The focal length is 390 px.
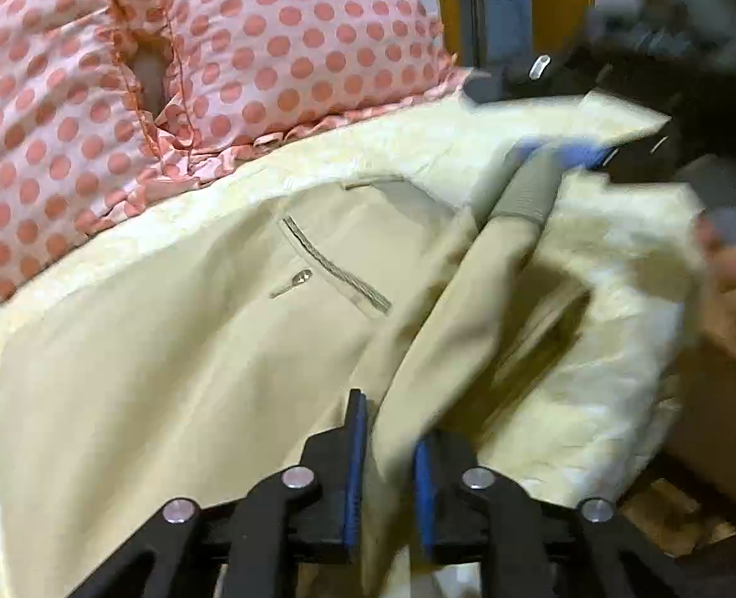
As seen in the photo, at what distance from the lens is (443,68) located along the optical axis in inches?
21.43

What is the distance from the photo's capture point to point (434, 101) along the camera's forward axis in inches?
19.17

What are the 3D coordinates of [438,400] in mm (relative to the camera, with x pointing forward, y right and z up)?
(103, 19, -27)

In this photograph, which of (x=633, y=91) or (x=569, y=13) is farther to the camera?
(x=569, y=13)

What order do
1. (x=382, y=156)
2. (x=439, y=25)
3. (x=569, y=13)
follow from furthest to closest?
(x=569, y=13) > (x=439, y=25) > (x=382, y=156)

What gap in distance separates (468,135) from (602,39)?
27.1 cm

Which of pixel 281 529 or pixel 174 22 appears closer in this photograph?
pixel 281 529

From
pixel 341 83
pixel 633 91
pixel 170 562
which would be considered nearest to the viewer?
pixel 170 562

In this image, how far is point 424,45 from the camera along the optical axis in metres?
0.484

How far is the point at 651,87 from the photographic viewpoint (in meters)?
0.113

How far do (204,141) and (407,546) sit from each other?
1.506ft

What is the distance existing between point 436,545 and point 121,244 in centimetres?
36.7

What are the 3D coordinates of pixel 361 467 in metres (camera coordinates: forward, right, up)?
(0.084, -0.002, -0.038)

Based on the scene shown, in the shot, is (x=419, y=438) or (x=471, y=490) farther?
(x=419, y=438)

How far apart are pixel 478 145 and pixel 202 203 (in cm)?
26.7

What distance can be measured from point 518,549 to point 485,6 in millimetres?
1732

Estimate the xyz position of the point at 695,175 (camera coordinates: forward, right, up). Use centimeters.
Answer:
(12.3, 14.6, 5.7)

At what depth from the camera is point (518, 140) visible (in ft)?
1.142

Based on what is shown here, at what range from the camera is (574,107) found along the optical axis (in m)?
0.437

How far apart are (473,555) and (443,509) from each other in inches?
0.46

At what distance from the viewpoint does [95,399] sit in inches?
6.30

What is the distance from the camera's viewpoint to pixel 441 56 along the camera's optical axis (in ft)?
1.866

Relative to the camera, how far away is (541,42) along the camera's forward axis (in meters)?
1.359
